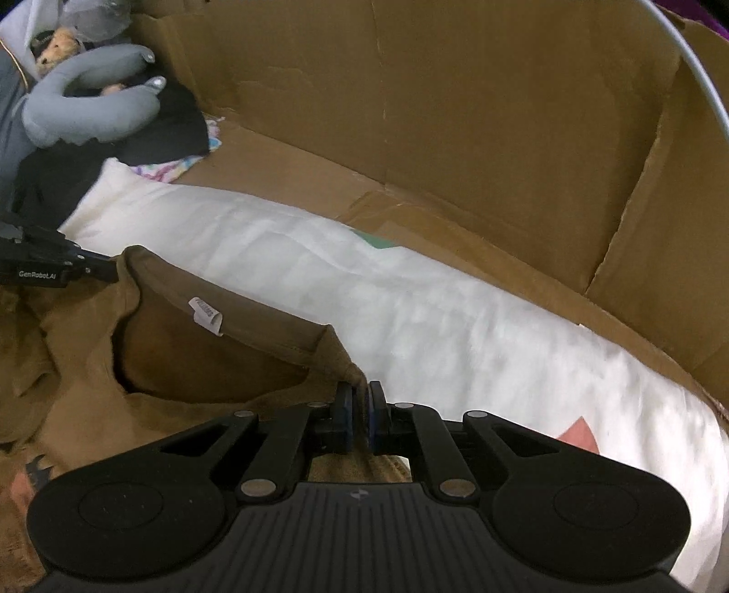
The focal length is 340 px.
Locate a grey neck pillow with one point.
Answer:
[86, 109]

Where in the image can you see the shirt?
(205, 360)

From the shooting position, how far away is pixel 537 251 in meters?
0.235

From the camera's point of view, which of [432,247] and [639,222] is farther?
[432,247]

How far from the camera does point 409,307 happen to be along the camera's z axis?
0.732ft

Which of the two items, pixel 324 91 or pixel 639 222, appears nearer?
pixel 639 222

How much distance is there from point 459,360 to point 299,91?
0.317 metres

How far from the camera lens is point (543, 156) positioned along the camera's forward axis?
179 mm

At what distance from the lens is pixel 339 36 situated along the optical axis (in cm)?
21.8

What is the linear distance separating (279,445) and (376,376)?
0.431 feet

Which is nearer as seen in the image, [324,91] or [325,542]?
[325,542]

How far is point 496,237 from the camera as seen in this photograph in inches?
10.19

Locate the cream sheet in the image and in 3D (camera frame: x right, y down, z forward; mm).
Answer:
[455, 329], at (59, 11, 210)

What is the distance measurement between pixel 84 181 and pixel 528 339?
50.0 cm

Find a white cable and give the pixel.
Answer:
[692,59]

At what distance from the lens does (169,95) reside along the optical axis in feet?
1.328

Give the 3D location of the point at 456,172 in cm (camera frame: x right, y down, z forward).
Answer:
(7.4, -11.1, 24.7)

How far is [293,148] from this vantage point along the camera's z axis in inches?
15.32

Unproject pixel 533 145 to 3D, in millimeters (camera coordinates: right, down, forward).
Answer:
(109, -107, 179)

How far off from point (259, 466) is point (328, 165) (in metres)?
0.353

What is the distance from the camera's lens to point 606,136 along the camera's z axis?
13.4cm
